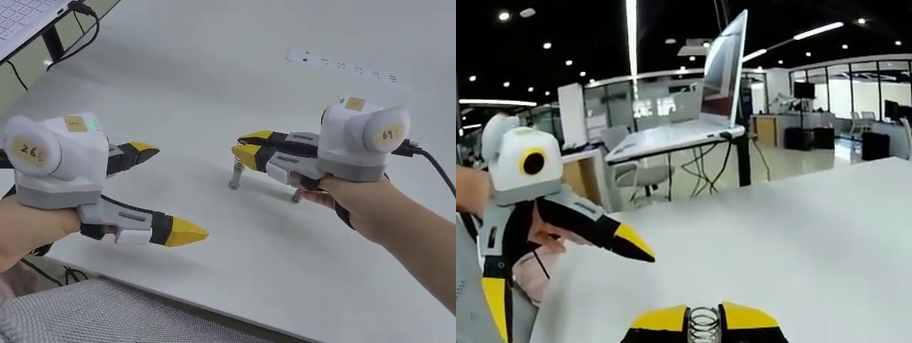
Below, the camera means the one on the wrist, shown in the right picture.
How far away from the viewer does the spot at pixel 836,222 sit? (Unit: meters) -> Approx. 0.334 m
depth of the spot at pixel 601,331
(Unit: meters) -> Approx. 0.191 m
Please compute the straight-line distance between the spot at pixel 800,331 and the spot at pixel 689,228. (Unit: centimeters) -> Approx. 26.2 cm
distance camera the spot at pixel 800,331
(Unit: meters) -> Approx. 0.159 m
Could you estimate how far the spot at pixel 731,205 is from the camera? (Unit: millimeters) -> Approx. 470 mm
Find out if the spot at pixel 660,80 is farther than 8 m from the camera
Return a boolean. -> False
